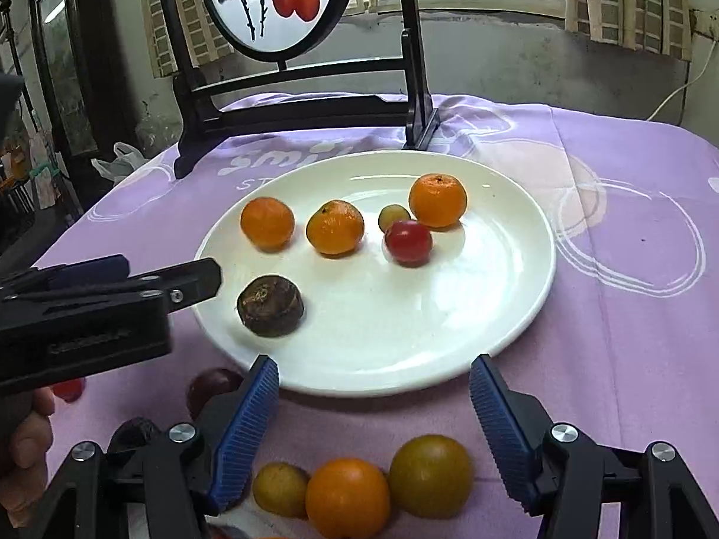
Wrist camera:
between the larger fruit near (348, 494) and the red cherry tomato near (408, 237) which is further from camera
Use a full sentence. In this photo, of the larger fruit near (348, 494) and the red cherry tomato near (408, 237), the more distant one is the red cherry tomato.
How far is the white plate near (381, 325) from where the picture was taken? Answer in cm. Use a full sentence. Relative to the camera, the white plate near (381, 325) sits at a depth of 22.1 centimetres.
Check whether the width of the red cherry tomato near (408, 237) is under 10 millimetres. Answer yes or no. no
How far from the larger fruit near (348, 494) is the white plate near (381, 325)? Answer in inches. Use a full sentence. In the real scene, the white plate near (381, 325) and the larger fruit near (348, 494) are separated by 4.4 inches, point to point.
